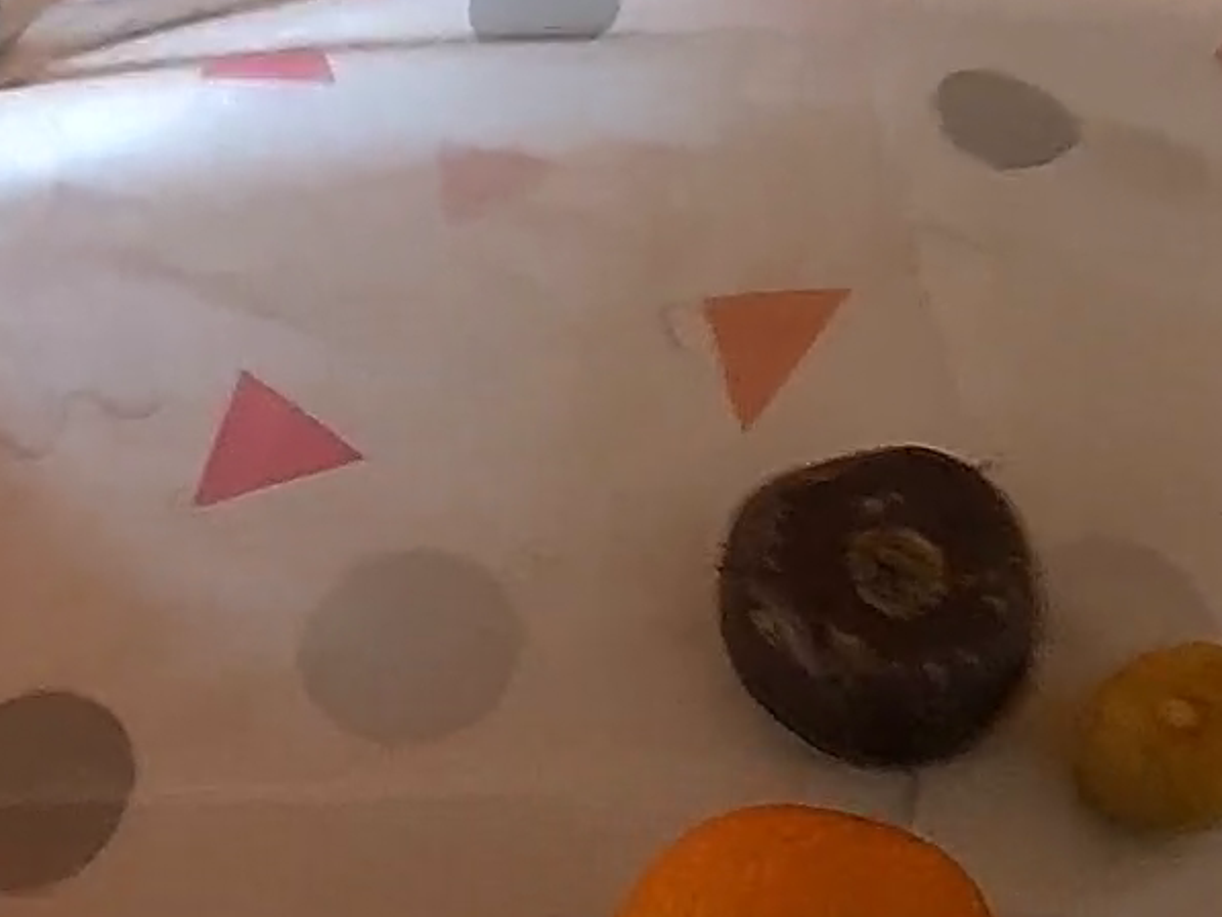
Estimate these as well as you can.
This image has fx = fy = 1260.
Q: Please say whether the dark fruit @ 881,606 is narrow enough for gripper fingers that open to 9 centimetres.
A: yes
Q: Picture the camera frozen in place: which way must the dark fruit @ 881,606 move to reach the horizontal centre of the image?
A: left
